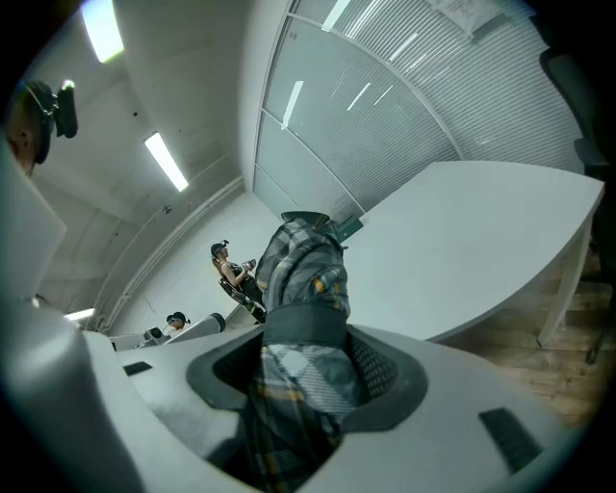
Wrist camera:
point [380, 324] z distance from camera: 0.29 meters
camera-to-point [197, 282] distance: 2.57 meters
camera-to-point [277, 142] distance: 1.60 meters
estimated depth of point [241, 170]: 2.66 meters
closer to camera (point [233, 194] vs point [403, 191]): point [403, 191]
